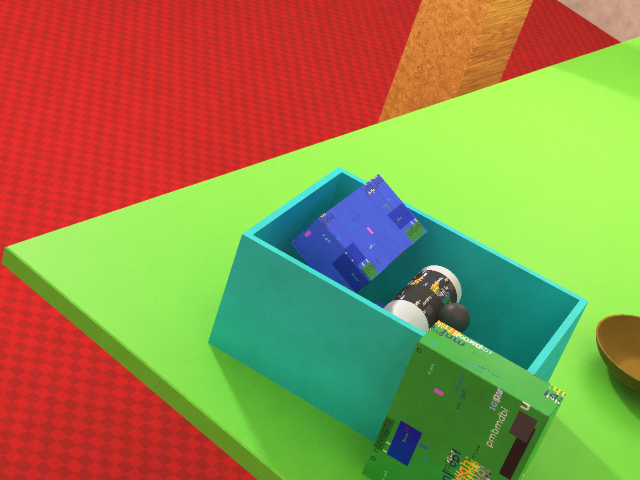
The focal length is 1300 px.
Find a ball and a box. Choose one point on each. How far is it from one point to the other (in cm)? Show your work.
Ball: at (455, 316), depth: about 159.8 cm
Box: at (359, 235), depth: about 161.0 cm
Offset in the image plane: about 15.4 cm
Depth offset = 161.0 - 159.8 = 1.2 cm
Straight-line distance = sqrt(offset in the image plane^2 + depth offset^2) = sqrt(15.4^2 + 1.2^2) = 15.4 cm
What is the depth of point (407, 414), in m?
1.47
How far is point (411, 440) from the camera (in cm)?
147.7
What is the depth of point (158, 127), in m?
3.75
